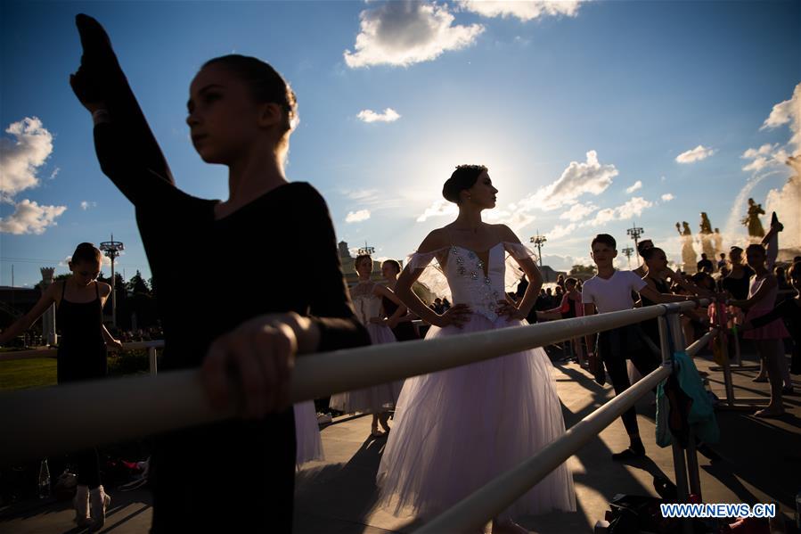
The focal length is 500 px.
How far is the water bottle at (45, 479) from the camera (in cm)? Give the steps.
Edges: (44, 459), (44, 498)
Physical size ≈ 34.6 cm
Size in pixels = 498 - 459 = 39 px
Distance from the camera = focal length · physical size / size in pixels = 500 · 34.6 / 39 = 443.6 cm
